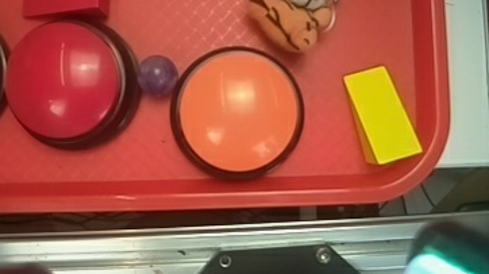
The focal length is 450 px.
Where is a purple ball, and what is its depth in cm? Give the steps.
Pixel: (157, 76)
Endpoints: (158, 56), (158, 97)
Apparent size = 97 − 56 = 41 px
Actual size ≈ 2.7 cm
Distance from the camera = focal length × actual size / apparent size = 450 × 2.7 / 41 = 29.6 cm
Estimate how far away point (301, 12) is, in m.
0.276
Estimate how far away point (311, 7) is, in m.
0.277
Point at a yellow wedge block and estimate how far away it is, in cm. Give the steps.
Pixel: (381, 115)
Endpoints: (355, 124), (404, 108)
Apparent size = √((404 − 355)² + (124 − 108)²) = 52 px
Actual size ≈ 3.4 cm
Distance from the camera = focal length × actual size / apparent size = 450 × 3.4 / 52 = 29.4 cm
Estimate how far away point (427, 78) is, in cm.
29.7
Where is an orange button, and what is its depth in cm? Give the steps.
Pixel: (235, 108)
Endpoints: (172, 113), (303, 113)
Apparent size = 303 − 172 = 131 px
Actual size ≈ 8.1 cm
Distance from the camera = focal length × actual size / apparent size = 450 × 8.1 / 131 = 27.8 cm
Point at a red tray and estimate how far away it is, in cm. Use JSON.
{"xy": [197, 181], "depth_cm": 29.7}
